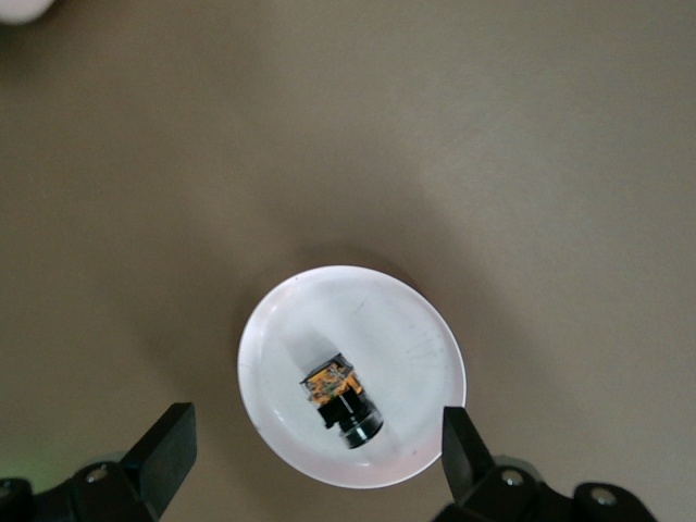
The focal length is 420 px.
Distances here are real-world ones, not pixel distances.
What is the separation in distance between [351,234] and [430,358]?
0.116 metres

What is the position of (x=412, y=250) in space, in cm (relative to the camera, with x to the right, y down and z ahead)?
(4.8, -1.0, 32.7)

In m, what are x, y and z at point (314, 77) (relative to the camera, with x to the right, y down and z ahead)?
(-0.028, -0.143, 0.324)

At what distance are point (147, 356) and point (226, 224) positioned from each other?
151 millimetres

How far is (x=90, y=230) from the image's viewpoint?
1.267ft

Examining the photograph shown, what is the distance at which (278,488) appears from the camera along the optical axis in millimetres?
381

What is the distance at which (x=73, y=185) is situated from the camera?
0.384 meters

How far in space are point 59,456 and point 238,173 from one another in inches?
13.94

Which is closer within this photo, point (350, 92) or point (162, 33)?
point (350, 92)

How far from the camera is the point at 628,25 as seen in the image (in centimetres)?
27.6

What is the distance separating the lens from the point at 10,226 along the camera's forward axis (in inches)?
15.95

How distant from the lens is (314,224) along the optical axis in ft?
1.116

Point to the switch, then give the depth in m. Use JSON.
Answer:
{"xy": [340, 398], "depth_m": 0.323}

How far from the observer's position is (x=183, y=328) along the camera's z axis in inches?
14.94

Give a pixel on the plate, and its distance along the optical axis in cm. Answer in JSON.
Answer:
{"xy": [404, 326], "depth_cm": 33.4}

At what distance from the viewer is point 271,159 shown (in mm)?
340

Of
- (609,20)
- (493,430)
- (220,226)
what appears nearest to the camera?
(609,20)

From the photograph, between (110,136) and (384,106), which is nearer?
(384,106)

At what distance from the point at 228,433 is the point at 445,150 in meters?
0.309
